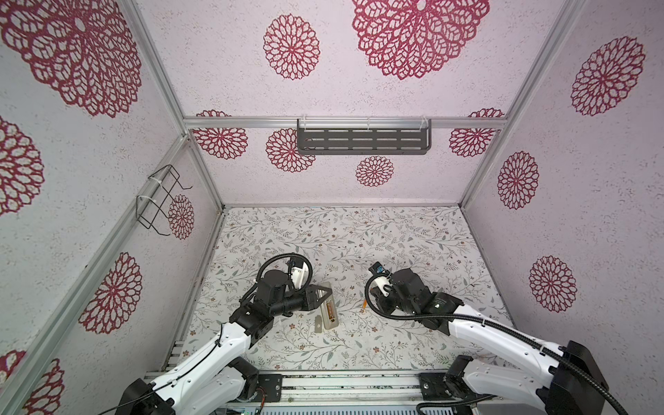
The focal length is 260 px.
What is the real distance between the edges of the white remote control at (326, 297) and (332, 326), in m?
0.083
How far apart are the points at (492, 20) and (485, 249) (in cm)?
82.0
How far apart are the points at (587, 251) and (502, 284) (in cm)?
37.2
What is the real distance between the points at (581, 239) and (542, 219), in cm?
14.4
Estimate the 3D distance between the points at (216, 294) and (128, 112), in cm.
62.6
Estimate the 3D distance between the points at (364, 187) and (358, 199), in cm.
6.8
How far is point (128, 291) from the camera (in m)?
0.716
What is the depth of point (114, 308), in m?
0.668
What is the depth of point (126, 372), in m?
0.713
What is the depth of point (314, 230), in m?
1.143
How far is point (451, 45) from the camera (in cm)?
78.1
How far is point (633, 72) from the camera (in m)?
0.577
